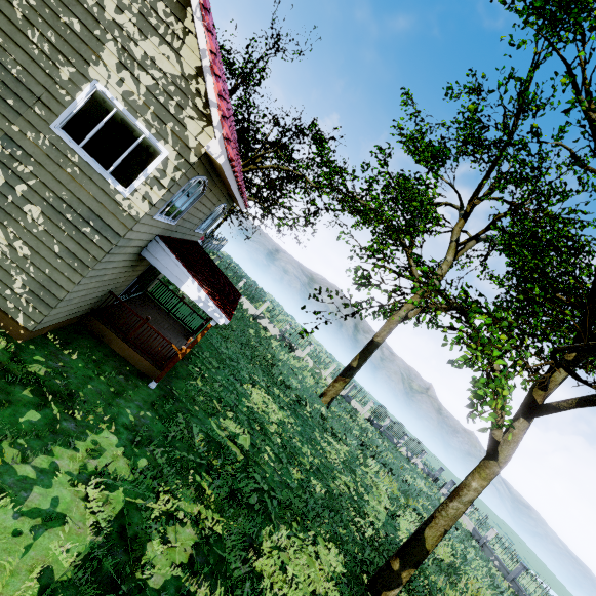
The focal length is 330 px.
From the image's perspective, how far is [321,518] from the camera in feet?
38.2

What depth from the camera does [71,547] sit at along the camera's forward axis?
16.9 feet

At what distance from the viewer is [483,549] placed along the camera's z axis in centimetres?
2885

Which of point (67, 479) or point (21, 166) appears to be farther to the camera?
point (21, 166)

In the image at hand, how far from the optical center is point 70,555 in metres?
5.07

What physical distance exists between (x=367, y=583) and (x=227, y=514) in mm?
6138

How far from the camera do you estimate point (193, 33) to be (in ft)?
23.4

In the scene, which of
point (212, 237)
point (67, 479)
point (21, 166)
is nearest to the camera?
point (67, 479)

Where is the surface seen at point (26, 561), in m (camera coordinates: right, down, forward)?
(-3.77, 3.67, 4.61)

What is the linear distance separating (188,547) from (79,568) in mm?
2246

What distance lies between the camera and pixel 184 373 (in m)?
12.5

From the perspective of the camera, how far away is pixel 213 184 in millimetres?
10089

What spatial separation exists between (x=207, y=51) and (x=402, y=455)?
37026mm

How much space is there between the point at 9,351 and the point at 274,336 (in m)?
25.2

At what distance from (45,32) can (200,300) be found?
6645 millimetres

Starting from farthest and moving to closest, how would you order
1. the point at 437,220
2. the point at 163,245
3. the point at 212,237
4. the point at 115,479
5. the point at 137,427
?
the point at 212,237, the point at 437,220, the point at 163,245, the point at 137,427, the point at 115,479

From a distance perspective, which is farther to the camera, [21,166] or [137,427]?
[137,427]

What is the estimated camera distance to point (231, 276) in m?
41.4

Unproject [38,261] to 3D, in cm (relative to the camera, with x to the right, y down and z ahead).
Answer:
(-575, -82, 744)

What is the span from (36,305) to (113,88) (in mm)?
5040

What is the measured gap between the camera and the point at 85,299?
8.88 metres

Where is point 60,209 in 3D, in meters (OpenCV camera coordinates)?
(-5.20, -1.93, 7.34)
